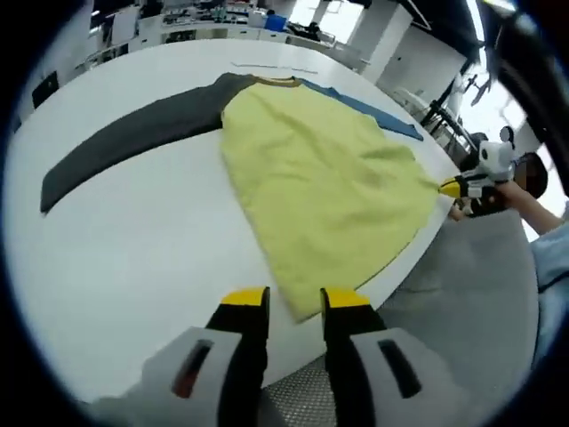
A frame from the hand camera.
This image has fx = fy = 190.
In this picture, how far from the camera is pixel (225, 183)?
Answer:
17.2 centimeters.
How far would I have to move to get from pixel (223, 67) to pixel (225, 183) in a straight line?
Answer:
38.9 centimeters.
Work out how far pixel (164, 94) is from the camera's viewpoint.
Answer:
22.7 centimeters.
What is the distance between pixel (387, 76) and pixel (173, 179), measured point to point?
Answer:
545.5 centimeters.
